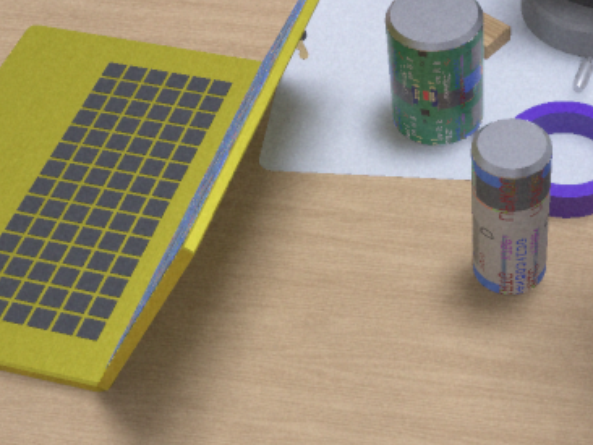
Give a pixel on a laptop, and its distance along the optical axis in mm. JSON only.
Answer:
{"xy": [68, 201], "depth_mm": 994}

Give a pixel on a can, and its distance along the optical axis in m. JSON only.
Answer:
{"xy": [511, 204], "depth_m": 0.824}

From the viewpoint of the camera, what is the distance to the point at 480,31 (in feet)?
3.062

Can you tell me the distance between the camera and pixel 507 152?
81.2 cm

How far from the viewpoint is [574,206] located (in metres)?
0.932

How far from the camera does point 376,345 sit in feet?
2.922

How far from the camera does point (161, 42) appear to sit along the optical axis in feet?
3.670

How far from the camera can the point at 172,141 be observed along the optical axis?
1.023 m

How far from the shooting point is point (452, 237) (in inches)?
37.17

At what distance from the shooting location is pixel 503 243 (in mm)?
856

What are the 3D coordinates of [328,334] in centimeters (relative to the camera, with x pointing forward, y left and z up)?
(90.2, -2.2, -7.8)

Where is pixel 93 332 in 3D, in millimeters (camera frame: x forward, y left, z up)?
(910, 141, -76)
